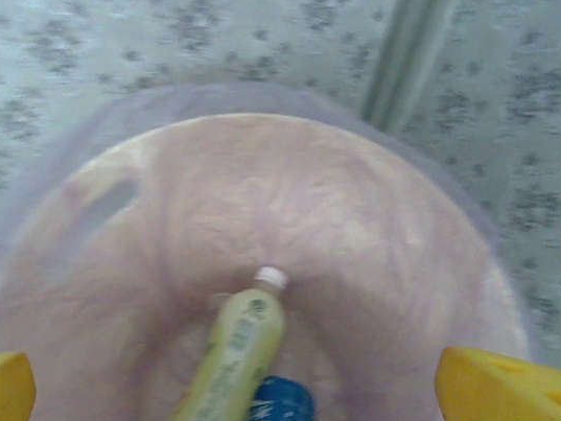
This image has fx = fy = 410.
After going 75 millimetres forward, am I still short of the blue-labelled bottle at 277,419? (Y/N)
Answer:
Y.
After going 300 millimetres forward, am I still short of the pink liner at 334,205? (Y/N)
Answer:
N.
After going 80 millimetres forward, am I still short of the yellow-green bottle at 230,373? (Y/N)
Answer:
Y.
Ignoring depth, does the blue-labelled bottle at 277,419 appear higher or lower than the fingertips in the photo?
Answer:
Lower.
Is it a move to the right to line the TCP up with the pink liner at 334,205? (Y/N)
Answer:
Y.
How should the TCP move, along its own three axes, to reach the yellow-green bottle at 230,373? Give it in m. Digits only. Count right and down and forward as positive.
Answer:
[-0.001, 0.198, 0.188]
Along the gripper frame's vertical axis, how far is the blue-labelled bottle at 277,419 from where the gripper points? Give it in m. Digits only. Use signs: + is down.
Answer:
0.222
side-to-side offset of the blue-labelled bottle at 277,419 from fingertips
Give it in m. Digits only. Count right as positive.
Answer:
0.037
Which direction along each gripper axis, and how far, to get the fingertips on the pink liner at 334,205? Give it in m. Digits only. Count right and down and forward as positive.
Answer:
[0.078, 0.053, 0.214]
